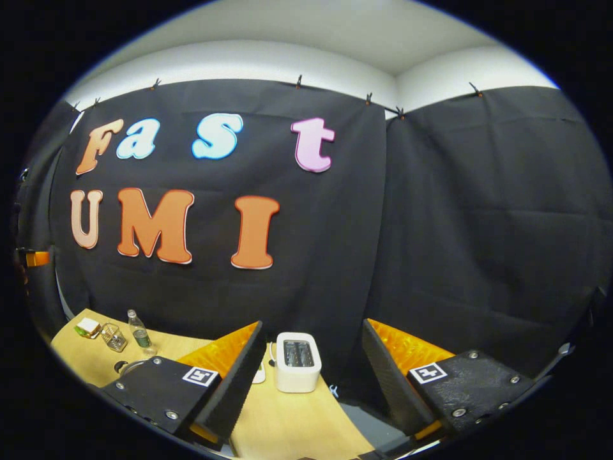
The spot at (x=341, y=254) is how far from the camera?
838 mm
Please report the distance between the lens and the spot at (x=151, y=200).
590 mm
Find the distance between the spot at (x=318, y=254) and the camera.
808 mm
